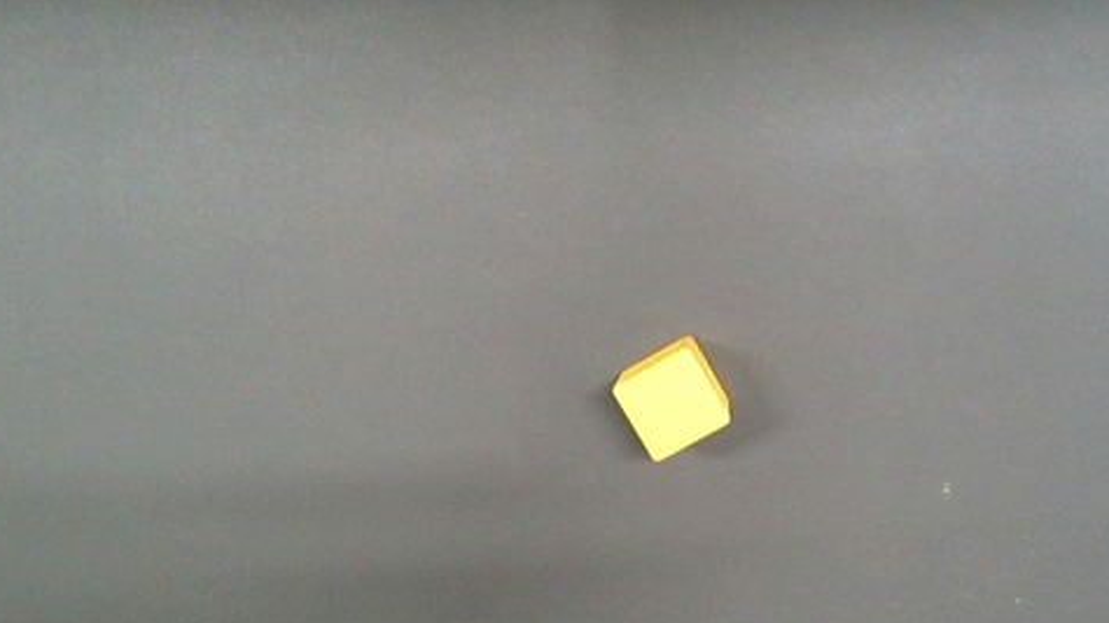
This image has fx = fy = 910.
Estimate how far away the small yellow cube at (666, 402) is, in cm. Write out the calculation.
Real size: about 5.5 cm
Opposite edges: (631, 422), (715, 375)
Size in the image = sqrt((715 - 631)^2 + (422 - 375)^2) = 96 px
Depth = focal length * real size / size in the image = 910 * 5.5 / 96 = 52.1 cm
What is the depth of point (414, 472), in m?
0.583
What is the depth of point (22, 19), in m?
0.550
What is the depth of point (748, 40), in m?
0.524
